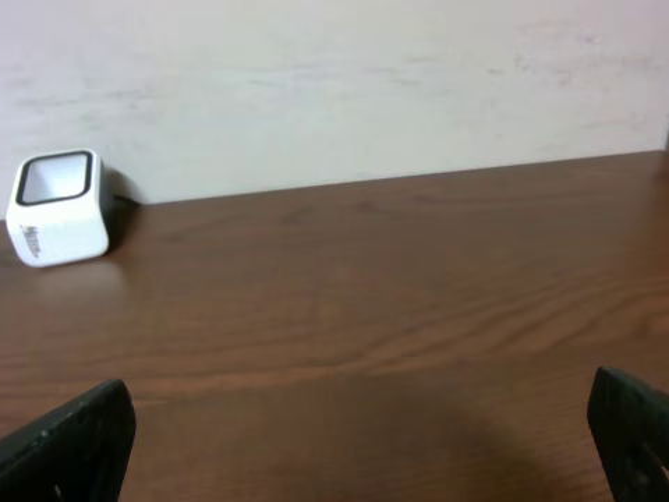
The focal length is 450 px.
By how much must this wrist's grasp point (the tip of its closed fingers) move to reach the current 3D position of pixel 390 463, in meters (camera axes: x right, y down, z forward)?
(0.028, 0.086, 0.159)

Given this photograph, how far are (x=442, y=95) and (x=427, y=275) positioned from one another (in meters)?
0.27

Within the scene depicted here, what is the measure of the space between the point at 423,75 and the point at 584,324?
0.35 m

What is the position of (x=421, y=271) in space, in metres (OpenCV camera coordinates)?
(0.080, 0.018, 0.411)

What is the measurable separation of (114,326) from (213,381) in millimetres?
120

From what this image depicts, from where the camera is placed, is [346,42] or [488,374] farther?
[346,42]

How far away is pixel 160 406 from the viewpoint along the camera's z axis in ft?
1.01

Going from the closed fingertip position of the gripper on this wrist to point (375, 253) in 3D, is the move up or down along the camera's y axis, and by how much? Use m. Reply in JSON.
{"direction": "up", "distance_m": 0.033}

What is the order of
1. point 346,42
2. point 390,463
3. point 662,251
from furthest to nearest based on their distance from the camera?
point 346,42 → point 662,251 → point 390,463

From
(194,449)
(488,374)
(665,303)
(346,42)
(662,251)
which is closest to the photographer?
(194,449)

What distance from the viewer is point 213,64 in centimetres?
52.0

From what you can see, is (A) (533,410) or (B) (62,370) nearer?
(A) (533,410)

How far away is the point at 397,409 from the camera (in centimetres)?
28.5

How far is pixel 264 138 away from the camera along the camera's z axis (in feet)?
1.86

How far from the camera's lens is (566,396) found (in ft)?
0.92

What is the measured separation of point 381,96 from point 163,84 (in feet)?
0.84

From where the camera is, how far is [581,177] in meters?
0.55

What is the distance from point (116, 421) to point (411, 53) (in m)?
0.53

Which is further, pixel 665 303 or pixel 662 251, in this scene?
pixel 662 251

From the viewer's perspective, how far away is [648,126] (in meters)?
0.59

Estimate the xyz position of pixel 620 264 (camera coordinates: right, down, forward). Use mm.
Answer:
(256, 12, 391)

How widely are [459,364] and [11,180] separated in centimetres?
58.3

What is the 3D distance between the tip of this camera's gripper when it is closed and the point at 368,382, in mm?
219

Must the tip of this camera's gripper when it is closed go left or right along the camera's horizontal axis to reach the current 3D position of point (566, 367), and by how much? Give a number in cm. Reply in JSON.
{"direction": "right", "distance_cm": 15.4}

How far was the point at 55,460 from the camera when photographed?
0.07 m

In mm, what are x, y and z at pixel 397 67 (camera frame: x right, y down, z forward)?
(76, -218, 532)

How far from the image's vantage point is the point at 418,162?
23.39 inches
